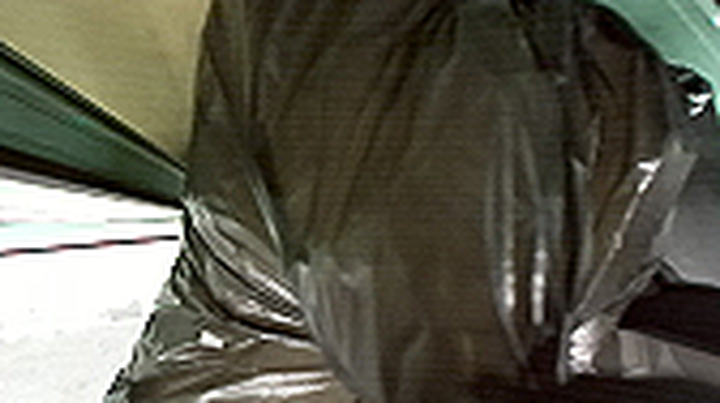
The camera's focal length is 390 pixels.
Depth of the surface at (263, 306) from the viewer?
It's about 14.4 centimeters away.
